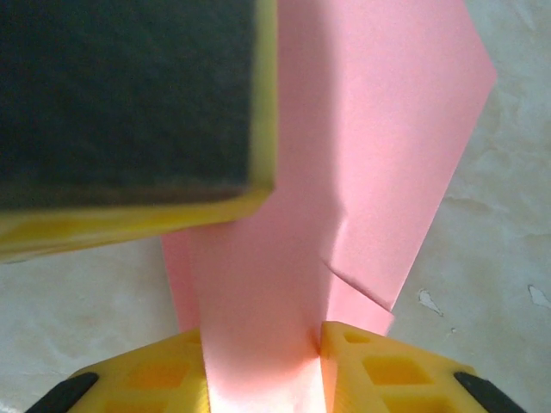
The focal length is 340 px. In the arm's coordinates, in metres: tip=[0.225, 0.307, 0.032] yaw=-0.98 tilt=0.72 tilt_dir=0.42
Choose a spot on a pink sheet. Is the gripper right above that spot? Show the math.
Pink sheet: pixel (385, 81)
Going straight down, the gripper lands at: (277, 338)
Error right in the image ≈ 0.039 m
Error up in the image ≈ 0.087 m
Image right, in the arm's axes = (cos(yaw), sin(yaw)) = (cos(-0.98), sin(-0.98)) = (0.557, -0.830)
Image up, in the arm's axes = (-sin(yaw), cos(yaw)) = (0.830, 0.557)
Move = error right × image right + error up × image up = 0.039 × (0.557, -0.830) + 0.087 × (0.830, 0.557) = (0.094, 0.016) m
Target = tip + move = (0.225, 0.307) + (0.094, 0.016) = (0.319, 0.323) m
Length of the move = √(0.094² + 0.016²) = 0.095 m
Lined up (within 0.02 m)? 0.095 ≥ 0.02, so no
